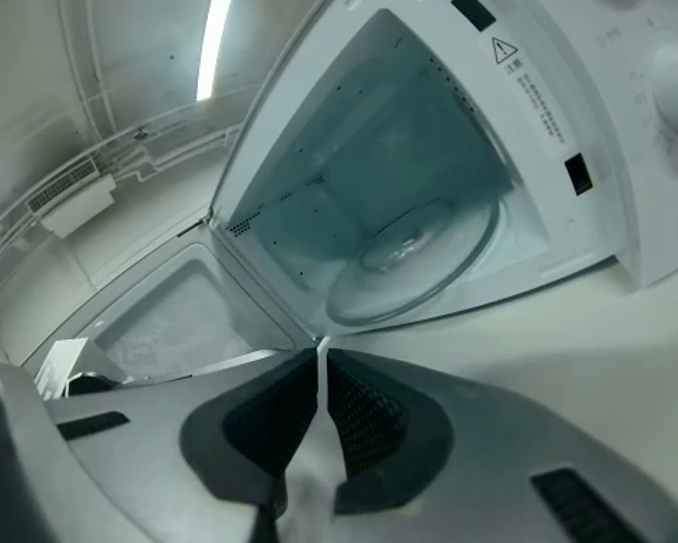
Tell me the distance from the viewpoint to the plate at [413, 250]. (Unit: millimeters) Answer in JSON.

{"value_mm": 272}

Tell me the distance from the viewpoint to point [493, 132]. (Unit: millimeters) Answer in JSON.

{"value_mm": 96}

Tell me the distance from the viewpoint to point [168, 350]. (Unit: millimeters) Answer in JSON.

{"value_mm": 201}

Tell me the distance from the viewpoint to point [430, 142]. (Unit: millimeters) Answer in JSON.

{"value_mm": 305}

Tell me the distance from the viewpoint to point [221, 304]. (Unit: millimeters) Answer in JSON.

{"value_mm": 252}

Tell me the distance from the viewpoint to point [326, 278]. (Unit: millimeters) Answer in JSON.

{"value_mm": 366}

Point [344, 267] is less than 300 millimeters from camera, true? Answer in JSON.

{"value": false}

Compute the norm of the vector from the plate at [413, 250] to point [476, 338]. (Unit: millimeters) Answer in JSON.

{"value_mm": 137}

